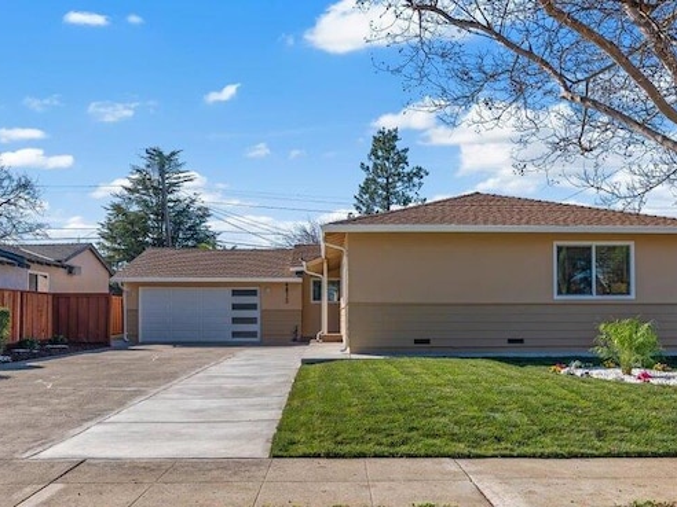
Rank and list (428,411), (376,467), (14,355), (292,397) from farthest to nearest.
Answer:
(14,355) > (292,397) > (428,411) > (376,467)

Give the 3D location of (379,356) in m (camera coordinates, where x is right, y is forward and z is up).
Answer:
(0.85, 16.44, -2.17)

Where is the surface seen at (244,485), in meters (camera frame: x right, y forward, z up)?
(-0.78, 6.46, -1.93)

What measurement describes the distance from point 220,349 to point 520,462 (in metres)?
15.8

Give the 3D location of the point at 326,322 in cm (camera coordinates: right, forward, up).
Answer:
(-37, 2461, -217)

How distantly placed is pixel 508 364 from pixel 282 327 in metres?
13.8

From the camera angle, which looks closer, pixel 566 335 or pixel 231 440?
pixel 231 440

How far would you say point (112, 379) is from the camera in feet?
45.7

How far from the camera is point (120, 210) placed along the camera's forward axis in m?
51.9

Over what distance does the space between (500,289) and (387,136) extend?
102ft

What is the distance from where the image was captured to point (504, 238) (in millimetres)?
17170

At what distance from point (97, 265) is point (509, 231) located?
25.3 meters

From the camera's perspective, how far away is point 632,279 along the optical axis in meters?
17.3

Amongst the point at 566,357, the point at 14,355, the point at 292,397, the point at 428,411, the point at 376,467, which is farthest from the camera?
the point at 14,355

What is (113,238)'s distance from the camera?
169ft

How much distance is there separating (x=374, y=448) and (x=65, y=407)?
5036 millimetres

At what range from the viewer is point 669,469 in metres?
7.12

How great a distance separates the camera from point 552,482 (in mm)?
6596

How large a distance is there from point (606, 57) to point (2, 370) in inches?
517

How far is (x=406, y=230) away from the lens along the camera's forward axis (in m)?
16.8

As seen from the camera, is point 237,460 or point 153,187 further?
point 153,187

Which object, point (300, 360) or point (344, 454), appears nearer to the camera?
point (344, 454)

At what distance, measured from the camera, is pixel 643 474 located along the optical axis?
6.90 meters
